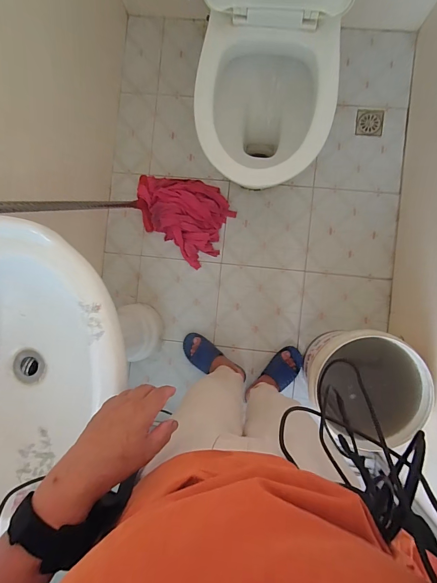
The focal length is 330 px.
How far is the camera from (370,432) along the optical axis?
0.890 meters

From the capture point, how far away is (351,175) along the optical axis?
1.172 meters

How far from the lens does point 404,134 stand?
1165mm

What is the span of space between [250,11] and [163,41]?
23.60 inches

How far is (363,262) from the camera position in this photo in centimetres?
116.1

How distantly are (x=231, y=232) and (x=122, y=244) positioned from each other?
404mm

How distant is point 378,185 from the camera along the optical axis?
115.9 cm

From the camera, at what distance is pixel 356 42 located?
3.836 feet

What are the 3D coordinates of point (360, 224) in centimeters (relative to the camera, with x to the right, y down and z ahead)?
(50.1, -23.6, 116.5)

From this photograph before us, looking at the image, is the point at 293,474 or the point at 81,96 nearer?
the point at 293,474

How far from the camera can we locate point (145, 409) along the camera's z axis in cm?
35.8

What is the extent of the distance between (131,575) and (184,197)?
42.33 inches

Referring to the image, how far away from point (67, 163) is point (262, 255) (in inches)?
27.83

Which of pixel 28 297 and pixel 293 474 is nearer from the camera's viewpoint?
pixel 293 474

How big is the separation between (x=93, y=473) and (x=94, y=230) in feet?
3.269

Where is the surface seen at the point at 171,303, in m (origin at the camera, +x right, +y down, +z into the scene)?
(-0.172, 0.044, 1.197)

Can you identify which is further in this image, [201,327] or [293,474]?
[201,327]

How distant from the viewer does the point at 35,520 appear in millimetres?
277

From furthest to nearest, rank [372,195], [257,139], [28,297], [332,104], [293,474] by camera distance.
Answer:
[372,195] > [257,139] > [332,104] > [28,297] > [293,474]

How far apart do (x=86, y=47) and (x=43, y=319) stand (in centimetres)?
92.6

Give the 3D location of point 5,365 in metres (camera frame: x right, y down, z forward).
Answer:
(-0.387, 0.134, 0.599)

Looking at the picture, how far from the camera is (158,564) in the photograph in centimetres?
19.5

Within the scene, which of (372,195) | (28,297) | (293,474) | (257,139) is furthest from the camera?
(372,195)
